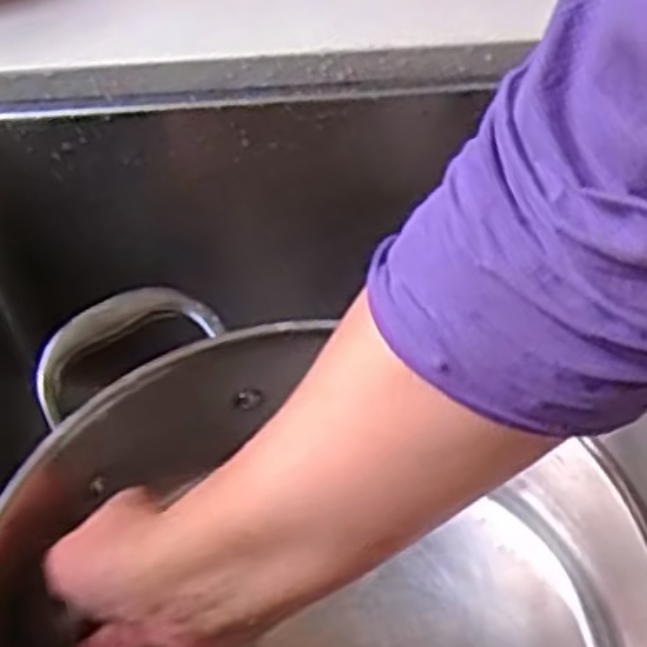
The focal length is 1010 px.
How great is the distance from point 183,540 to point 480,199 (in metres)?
0.17

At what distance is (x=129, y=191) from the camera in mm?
511

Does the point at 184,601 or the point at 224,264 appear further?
the point at 224,264

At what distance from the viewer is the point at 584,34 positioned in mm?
271

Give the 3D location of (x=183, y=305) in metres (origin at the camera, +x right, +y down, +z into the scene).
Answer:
(-0.073, -0.010, 0.524)

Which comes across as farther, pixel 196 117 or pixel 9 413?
pixel 9 413

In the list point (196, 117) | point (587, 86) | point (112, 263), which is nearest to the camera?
point (587, 86)

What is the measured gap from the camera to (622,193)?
0.27 meters

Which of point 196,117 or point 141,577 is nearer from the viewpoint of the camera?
point 141,577

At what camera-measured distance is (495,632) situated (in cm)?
51.3

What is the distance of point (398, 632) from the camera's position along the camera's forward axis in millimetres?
511

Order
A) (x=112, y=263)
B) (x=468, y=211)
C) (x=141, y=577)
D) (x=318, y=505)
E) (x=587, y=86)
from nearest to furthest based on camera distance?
1. (x=587, y=86)
2. (x=468, y=211)
3. (x=318, y=505)
4. (x=141, y=577)
5. (x=112, y=263)

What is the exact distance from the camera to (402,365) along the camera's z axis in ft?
1.07

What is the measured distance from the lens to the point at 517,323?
1.006 ft

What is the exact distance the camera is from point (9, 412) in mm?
573

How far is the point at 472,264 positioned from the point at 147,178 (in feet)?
0.81

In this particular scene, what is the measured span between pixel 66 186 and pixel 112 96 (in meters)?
0.06

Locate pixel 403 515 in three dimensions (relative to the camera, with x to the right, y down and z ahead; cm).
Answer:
(2.7, 6.6, 34.9)

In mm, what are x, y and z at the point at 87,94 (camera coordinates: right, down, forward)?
(-113, -109, 475)

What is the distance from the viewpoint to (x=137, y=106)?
473mm

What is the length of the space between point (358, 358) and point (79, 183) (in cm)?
23.2

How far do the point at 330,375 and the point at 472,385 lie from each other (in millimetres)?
57

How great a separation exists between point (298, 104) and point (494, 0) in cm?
25.8
